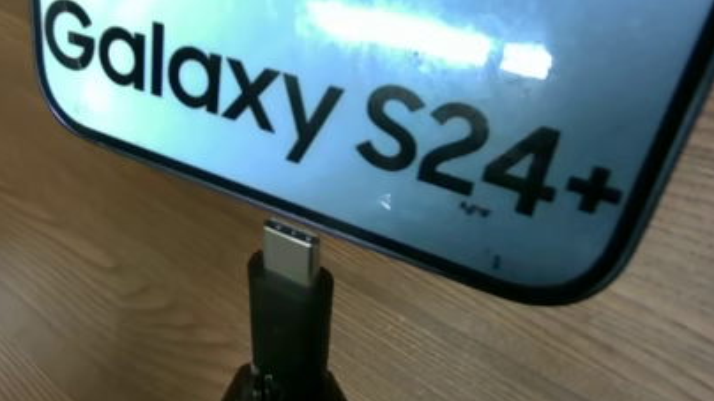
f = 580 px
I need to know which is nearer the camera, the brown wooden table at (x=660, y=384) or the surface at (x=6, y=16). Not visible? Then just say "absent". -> The brown wooden table at (x=660, y=384)
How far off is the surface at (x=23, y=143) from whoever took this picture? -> ~56.2 cm
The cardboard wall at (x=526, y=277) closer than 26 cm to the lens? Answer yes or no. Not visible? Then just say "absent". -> absent
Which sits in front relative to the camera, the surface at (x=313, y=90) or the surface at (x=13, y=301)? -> The surface at (x=313, y=90)
